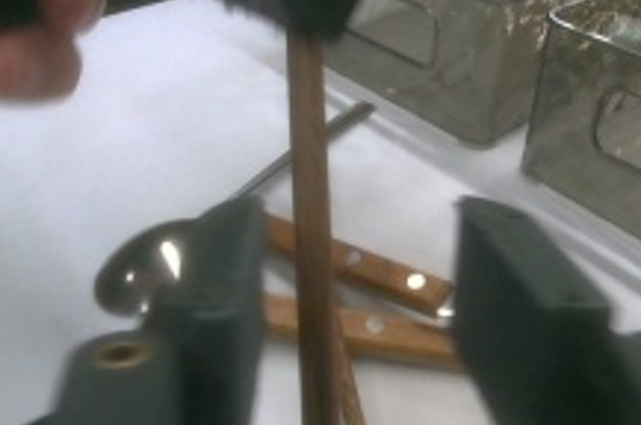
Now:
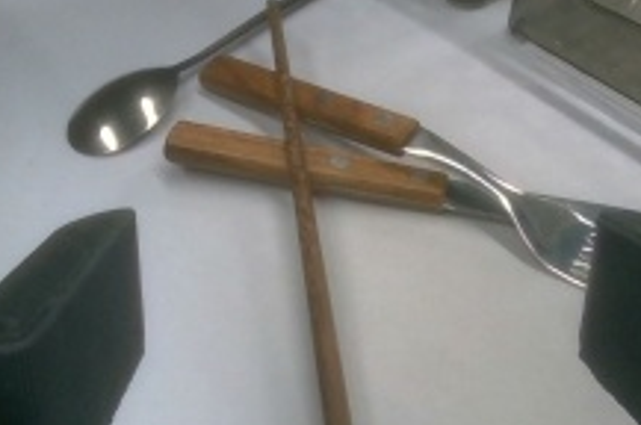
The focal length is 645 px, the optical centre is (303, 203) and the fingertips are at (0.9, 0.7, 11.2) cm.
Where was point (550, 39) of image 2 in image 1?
[563, 181]
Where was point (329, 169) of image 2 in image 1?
[365, 334]
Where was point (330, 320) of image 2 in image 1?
out of view
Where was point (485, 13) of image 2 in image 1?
[497, 153]
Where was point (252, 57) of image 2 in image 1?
[276, 208]
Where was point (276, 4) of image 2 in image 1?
[305, 160]
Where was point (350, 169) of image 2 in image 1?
[385, 333]
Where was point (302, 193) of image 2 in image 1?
[343, 363]
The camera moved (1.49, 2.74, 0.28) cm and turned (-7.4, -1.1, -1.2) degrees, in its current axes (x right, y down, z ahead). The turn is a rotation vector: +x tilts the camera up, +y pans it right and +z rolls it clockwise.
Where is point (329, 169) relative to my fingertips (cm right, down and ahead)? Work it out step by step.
In image 1: (365, 334)
Lens distortion: small
With the camera's turn undone = (365, 334) rotated by (7.4, 1.1, 1.2) degrees = (374, 251)
Disparity in y = 251 - 169 = 82 px
Pixels from centre = 251 - 203 = 48 px
Depth = (focal length * move down - pixels from centre * move ahead) / disparity = (645 * 2.74 - 48 * 0.28) / 82 = (1767.3 - 13.44) / 82 = 1753.86 / 82 = 21.4 cm
Right of the camera = (x - centre x) * depth / focal length = (329 - 303) * 21.4 / 645 = 0.9 cm
Down from the camera = (y - centre y) * depth / focal length = (169 - 203) * 21.4 / 645 = -1.1 cm
Offset = (right, down, depth) - fingertips = (0.9, -1.1, 21.4) - (0.9, 0.7, 11.2) = (0.0, -1.8, 10.2) cm
Between the fingers? no
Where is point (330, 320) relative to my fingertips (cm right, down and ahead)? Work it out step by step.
In image 1: out of view, so can't triangulate
Estimated depth ~ 18.3 cm
Right of the camera = (x - centre x) * depth / focal length = (330 - 303) * 18.3 / 645 = 0.8 cm
Down from the camera = (y - centre y) * depth / focal length = (320 - 203) * 18.3 / 645 = 3.3 cm
Offset = (right, down, depth) - fingertips = (0.8, 3.3, 18.3) - (0.9, 0.7, 11.2) = (-0.1, 2.6, 7.1) cm
Between the fingers? no
